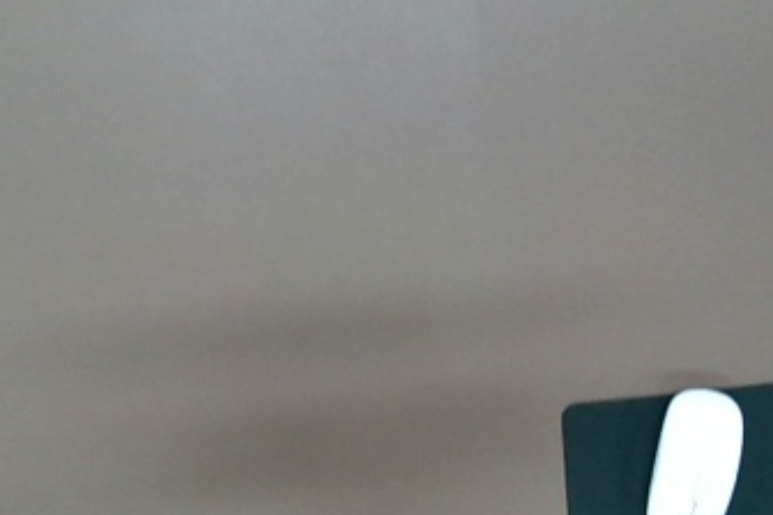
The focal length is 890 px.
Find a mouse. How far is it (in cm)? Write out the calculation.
Pixel: (691, 460)
Opposite edges: (657, 456), (736, 471)
Size in the image = sqrt((736 - 657)**2 + (471 - 456)**2) = 80 px
True size ~ 5.8 cm
Depth = focal length * true size / size in the image = 890 * 5.8 / 80 = 64.5 cm
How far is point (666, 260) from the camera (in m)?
0.63
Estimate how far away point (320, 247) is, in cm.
62.1
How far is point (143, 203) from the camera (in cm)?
61.3
